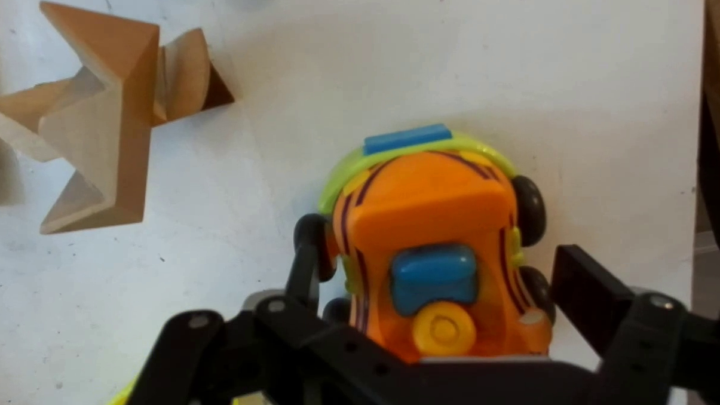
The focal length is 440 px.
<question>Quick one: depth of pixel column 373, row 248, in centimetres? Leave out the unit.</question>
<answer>14.0</answer>
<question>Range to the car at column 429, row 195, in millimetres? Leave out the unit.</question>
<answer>135</answer>
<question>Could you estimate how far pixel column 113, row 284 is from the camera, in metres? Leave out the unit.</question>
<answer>0.202</answer>
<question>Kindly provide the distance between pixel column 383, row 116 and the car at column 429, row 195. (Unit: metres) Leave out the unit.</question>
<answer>0.053</answer>
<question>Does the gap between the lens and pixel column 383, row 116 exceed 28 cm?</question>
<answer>no</answer>
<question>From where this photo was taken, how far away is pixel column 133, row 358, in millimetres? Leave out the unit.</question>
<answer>216</answer>
